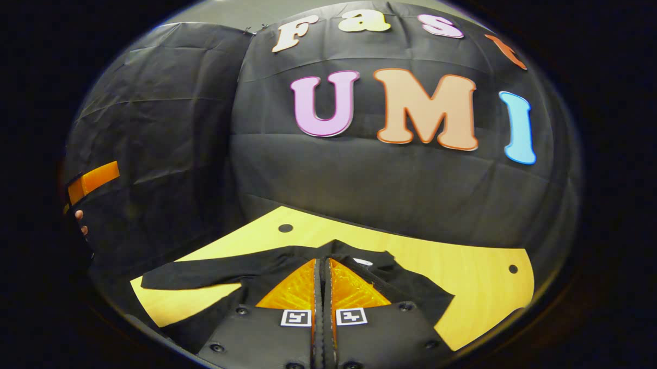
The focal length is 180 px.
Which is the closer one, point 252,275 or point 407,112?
point 252,275

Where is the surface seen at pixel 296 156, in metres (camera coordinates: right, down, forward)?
(-0.137, -0.142, 0.777)

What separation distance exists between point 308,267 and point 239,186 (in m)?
1.066

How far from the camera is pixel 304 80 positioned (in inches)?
26.31

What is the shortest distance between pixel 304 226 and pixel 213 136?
78.7 centimetres

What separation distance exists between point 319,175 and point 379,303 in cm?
68.8

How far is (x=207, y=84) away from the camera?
2.233 ft

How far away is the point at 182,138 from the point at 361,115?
859 mm

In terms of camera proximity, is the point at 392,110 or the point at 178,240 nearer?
the point at 392,110

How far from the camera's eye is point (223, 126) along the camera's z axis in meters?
0.894

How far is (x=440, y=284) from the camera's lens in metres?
0.312

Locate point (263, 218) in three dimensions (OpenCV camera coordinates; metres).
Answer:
(-0.256, 0.149, 0.660)

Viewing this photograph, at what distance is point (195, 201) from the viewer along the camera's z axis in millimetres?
803

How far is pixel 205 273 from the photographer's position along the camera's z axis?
30.8 cm

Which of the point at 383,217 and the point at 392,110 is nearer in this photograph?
the point at 392,110

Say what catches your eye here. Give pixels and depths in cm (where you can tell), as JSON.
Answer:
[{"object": "black long-sleeved fabric garment", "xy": [409, 292], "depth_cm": 29.6}, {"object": "pale yellow wooden table", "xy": [463, 281]}]

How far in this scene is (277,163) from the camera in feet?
2.754

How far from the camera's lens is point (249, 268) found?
1.171 ft
